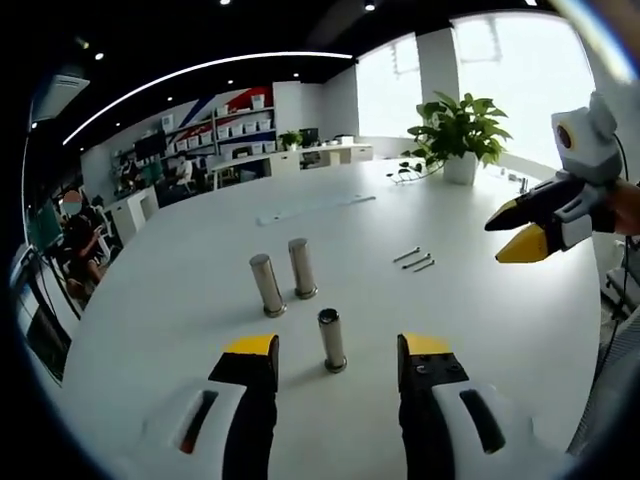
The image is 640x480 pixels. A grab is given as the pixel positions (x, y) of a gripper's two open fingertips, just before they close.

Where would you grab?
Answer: [[249, 284], [285, 283]]

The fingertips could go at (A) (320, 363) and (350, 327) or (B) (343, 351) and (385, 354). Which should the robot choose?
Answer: A

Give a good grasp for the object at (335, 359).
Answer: [[294, 336], [372, 347]]

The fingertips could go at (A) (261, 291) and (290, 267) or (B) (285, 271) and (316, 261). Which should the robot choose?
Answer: B

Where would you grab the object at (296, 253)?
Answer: [[282, 271], [321, 264]]

